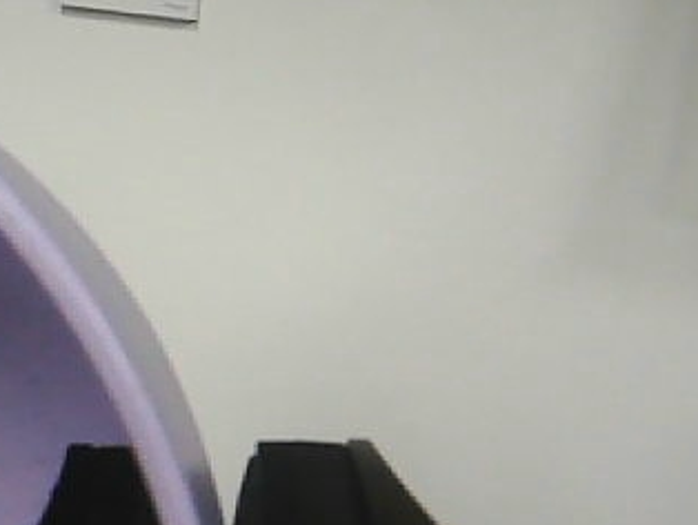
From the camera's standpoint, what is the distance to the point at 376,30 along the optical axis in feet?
2.074

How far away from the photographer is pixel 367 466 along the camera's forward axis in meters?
0.108

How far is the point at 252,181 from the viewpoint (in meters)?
0.661

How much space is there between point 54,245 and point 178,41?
576 millimetres

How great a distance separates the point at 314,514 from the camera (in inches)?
3.87

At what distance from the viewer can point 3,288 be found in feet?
0.443

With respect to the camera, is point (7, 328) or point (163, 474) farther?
point (7, 328)

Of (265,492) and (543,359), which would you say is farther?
(543,359)

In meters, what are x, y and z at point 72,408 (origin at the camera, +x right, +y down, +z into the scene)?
(-0.035, 0.019, 0.139)

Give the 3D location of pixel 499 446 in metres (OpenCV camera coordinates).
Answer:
(0.089, 0.109, 0.680)

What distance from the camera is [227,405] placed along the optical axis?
0.696 m

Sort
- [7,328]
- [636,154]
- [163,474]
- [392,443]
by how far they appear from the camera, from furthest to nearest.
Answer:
[392,443], [636,154], [7,328], [163,474]

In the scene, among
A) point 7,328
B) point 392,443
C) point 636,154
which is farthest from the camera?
point 392,443

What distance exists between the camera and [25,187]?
98 mm

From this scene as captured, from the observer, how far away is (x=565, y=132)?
634 mm

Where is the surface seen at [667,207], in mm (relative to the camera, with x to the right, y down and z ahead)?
(174, -31, 637)

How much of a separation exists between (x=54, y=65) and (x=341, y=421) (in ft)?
0.924

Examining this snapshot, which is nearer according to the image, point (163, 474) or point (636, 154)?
point (163, 474)

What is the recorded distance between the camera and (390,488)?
10.4cm

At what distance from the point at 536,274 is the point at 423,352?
0.265 feet

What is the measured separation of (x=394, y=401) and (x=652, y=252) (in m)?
0.171

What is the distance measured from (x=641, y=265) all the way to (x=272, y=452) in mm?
562

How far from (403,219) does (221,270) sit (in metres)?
0.116
